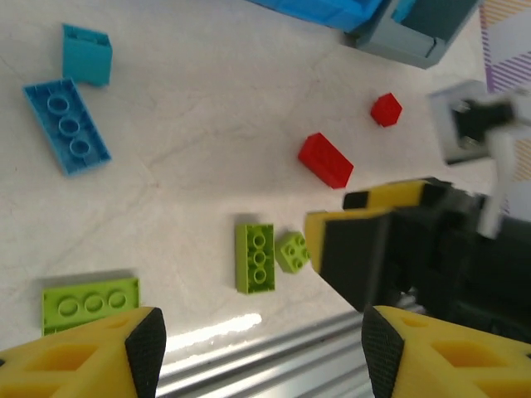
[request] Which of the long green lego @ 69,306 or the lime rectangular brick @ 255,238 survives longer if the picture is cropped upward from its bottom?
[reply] the lime rectangular brick
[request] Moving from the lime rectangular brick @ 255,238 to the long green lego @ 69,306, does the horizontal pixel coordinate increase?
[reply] no
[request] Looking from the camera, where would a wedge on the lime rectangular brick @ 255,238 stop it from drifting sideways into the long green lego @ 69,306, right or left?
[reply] left
